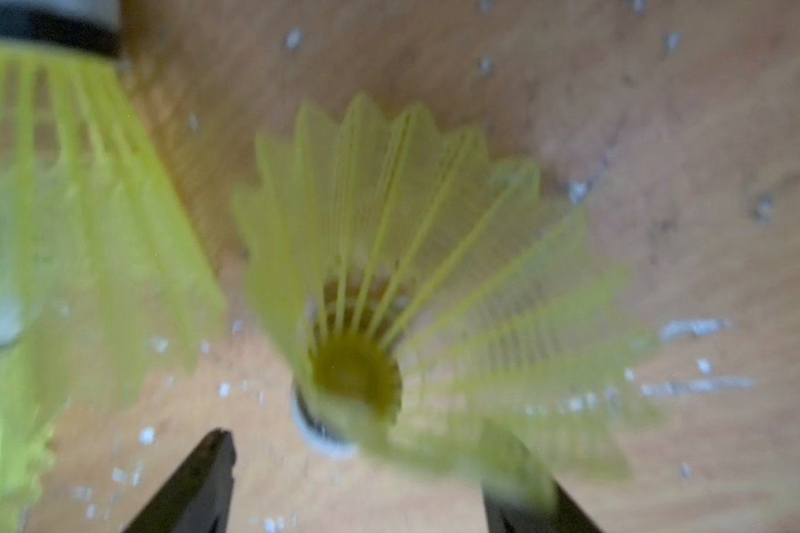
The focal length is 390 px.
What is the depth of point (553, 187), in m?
0.081
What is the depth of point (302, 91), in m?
0.082
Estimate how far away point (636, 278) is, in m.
0.086
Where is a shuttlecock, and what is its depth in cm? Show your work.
Position in the image: (430, 291)
Endpoints: (237, 220), (625, 368)
Size in the image = √((625 - 237)² + (368 - 220)²) = 415 px
Real size ≈ 10.0 cm
Distance from the camera = focal length × real size / size in the image = 390 × 10.0 / 415 = 9.4 cm
